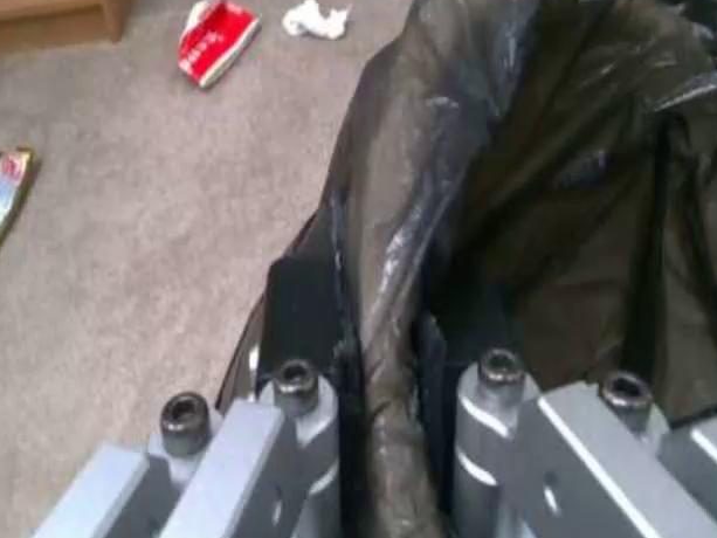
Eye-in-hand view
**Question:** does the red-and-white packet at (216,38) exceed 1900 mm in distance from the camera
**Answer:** no

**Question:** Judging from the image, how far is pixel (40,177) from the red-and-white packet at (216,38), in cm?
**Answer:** Pixel (40,177) and the red-and-white packet at (216,38) sit about 32.0 cm from each other.

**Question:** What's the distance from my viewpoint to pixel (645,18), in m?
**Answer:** The range from the camera to pixel (645,18) is 0.161 m.

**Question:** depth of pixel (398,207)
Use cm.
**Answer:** Measured from the camera, pixel (398,207) is 12.3 cm away.

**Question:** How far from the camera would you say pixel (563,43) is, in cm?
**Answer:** From the viewpoint of this photo, pixel (563,43) is 15.2 cm away.

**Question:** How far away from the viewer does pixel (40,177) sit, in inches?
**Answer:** Pixel (40,177) has a depth from the camera of 31.3 in.

